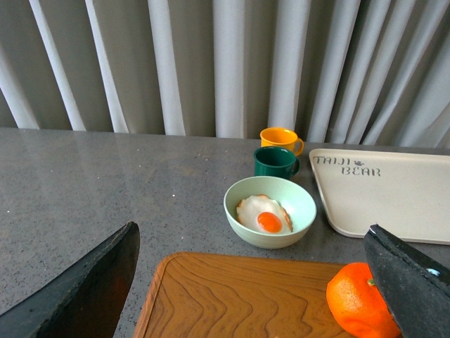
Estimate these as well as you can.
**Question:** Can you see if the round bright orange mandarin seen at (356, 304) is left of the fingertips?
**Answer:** nope

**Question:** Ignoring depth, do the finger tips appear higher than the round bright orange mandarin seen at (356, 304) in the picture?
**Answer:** yep

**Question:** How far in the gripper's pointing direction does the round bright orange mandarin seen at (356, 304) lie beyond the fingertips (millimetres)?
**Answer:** ~90 mm

